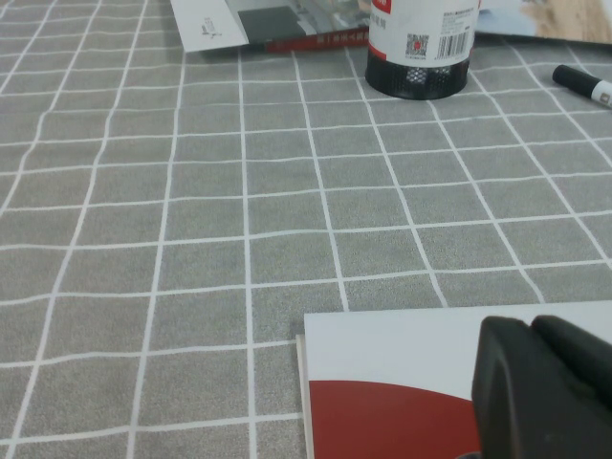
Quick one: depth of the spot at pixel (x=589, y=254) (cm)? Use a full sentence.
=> The camera sees the spot at pixel (x=589, y=254) at a depth of 31.9 centimetres.
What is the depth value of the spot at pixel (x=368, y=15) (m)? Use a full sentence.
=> From where the picture was taken, the spot at pixel (x=368, y=15) is about 0.531 metres away.
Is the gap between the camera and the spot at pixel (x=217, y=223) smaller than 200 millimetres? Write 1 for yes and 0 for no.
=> 0
